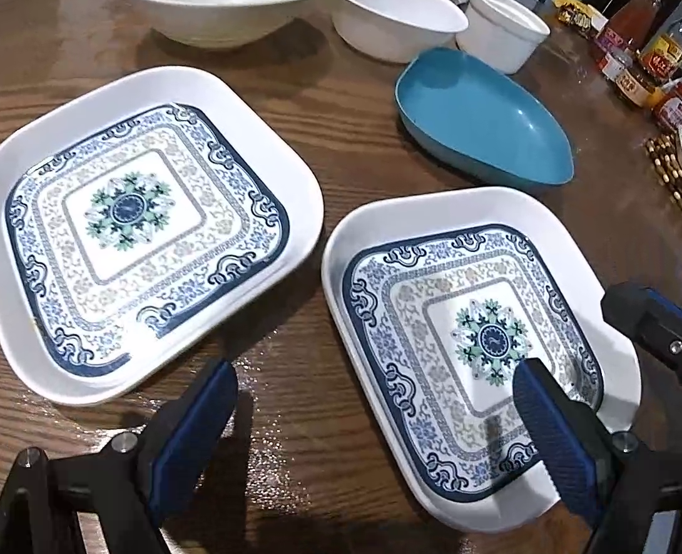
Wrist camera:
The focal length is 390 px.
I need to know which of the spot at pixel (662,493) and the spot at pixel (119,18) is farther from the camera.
spot at pixel (119,18)
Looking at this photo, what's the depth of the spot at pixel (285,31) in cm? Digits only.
25.3
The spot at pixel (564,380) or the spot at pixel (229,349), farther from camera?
spot at pixel (564,380)
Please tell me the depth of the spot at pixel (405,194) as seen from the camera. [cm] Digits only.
20.0
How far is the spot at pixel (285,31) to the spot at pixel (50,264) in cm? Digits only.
23.6
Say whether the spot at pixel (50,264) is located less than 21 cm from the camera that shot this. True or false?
True
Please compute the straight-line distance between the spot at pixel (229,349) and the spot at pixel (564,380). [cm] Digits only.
15.7
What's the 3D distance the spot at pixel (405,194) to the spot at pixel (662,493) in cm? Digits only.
18.0
